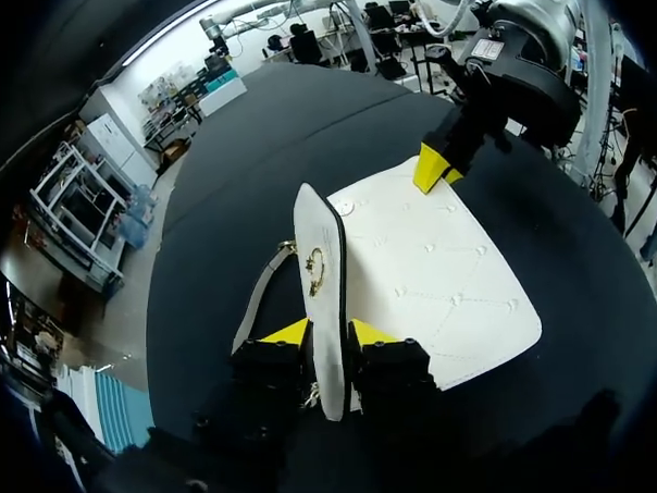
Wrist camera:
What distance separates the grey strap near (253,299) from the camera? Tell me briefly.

Looks like 25.2 cm.

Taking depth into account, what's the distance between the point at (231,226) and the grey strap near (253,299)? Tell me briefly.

approx 14.7 cm

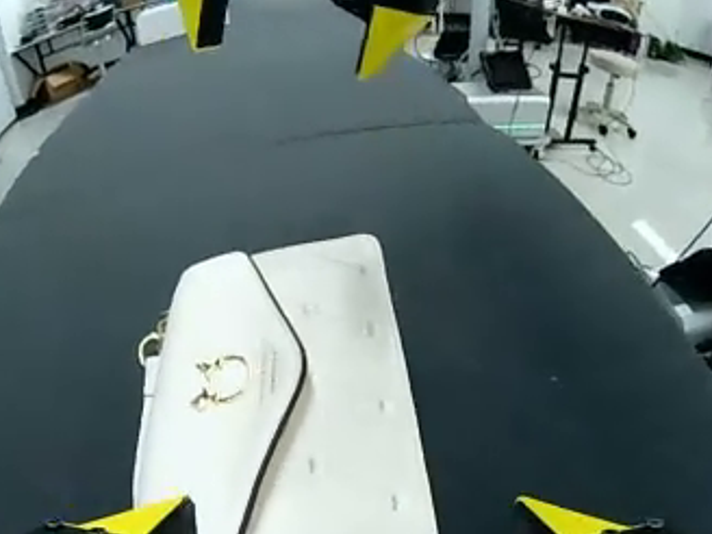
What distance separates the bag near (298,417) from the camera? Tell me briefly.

Looks like 19.3 cm.

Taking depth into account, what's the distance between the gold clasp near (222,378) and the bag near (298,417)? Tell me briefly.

approx 4.6 cm

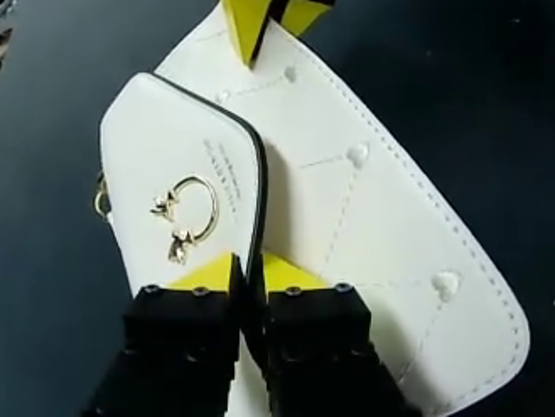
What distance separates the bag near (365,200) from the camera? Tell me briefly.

Looks like 10.6 cm.

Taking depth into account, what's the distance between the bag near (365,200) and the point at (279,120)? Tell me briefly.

approx 4.5 cm

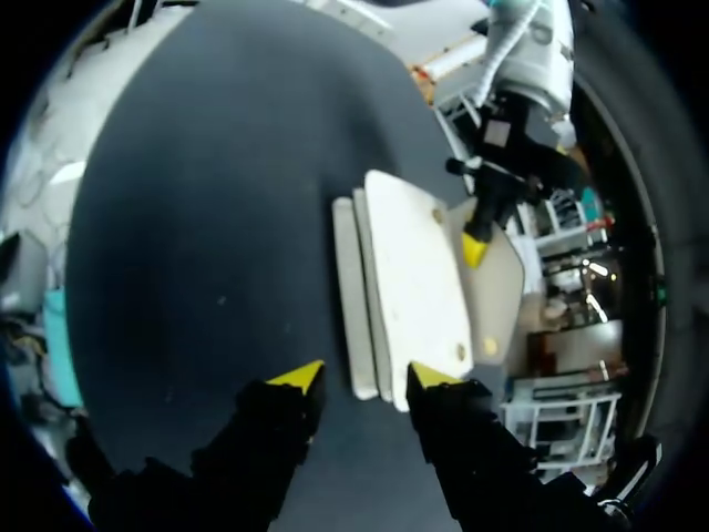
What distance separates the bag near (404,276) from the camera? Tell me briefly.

Looks like 19.0 cm.

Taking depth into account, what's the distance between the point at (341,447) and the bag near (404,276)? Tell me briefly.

approx 16.9 cm

